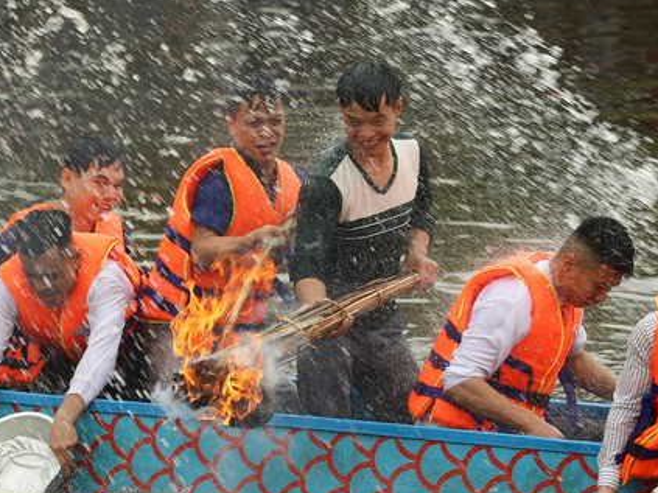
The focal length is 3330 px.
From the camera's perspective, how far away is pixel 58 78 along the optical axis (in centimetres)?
3757

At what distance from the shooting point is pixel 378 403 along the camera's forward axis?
16406 mm

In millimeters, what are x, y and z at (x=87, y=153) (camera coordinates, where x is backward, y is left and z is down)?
(-17021, 1233, -477)

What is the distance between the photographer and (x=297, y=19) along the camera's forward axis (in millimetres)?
45115

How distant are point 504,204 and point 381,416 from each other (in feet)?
36.2

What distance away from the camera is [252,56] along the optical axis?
4016 centimetres

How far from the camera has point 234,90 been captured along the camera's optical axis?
1628cm

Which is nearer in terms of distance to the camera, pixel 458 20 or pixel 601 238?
pixel 601 238

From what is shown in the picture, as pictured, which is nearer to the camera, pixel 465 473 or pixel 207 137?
pixel 465 473

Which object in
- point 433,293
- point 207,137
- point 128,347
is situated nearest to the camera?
point 128,347

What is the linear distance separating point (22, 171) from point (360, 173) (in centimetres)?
1444

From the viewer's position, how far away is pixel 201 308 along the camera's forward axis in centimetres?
1641

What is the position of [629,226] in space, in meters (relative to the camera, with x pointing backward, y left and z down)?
(-26.46, -2.38, -0.16)

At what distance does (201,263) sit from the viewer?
1635 centimetres

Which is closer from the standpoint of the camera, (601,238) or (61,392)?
(601,238)

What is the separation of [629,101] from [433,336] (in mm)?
14432

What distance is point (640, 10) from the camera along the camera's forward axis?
48115 millimetres

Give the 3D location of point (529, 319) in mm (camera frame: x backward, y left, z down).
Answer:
(-14573, -877, 320)

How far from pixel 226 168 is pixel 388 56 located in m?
23.3

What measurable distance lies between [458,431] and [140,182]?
14.3m

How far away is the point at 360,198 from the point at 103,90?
20938 mm

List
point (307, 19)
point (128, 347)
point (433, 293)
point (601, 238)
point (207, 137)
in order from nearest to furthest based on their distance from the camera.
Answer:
1. point (601, 238)
2. point (128, 347)
3. point (433, 293)
4. point (207, 137)
5. point (307, 19)

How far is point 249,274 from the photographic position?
16.3m
